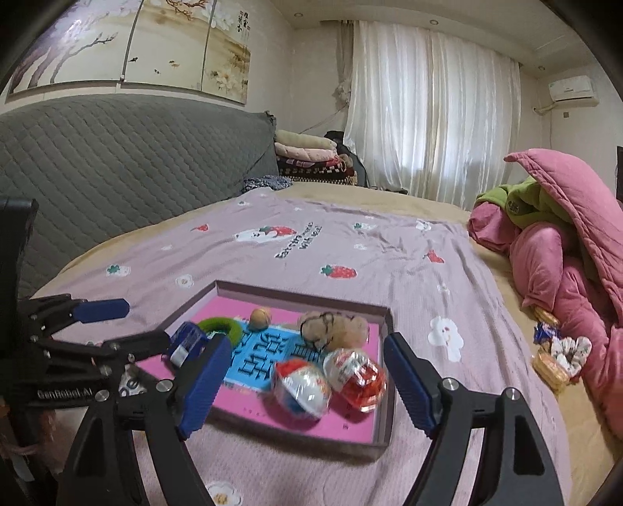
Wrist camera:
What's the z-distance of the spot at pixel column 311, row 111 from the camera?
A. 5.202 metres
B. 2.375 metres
B. 2.375 metres
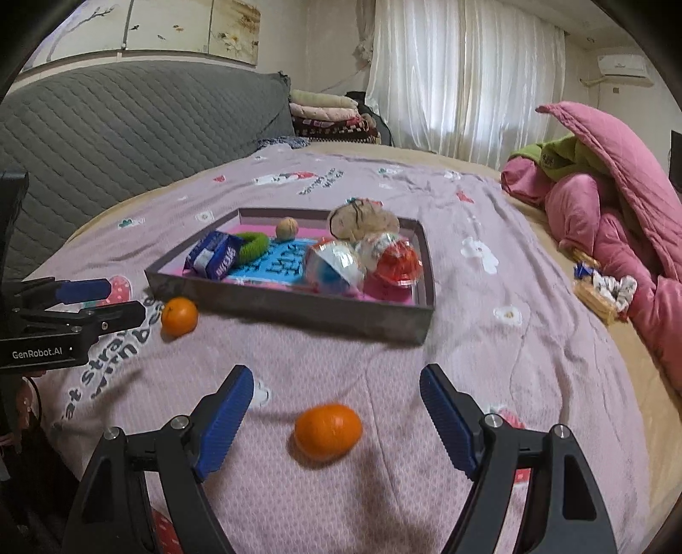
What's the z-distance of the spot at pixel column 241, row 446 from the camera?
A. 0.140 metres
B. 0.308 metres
A. 0.140 metres
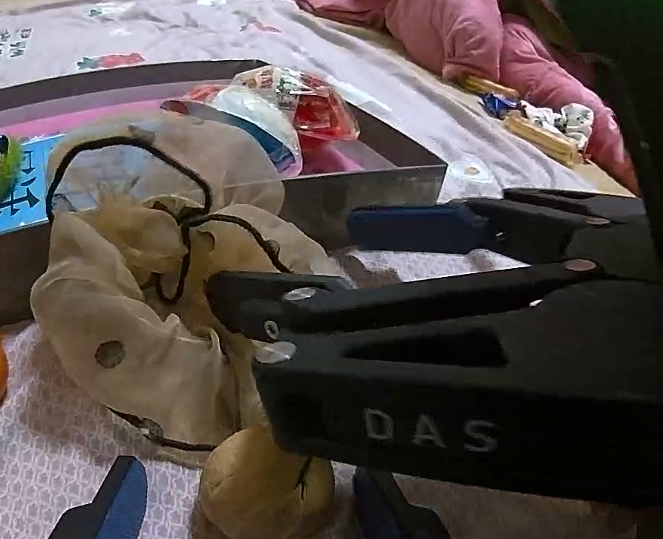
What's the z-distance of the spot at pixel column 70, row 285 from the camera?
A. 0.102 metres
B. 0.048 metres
A. 0.102 metres
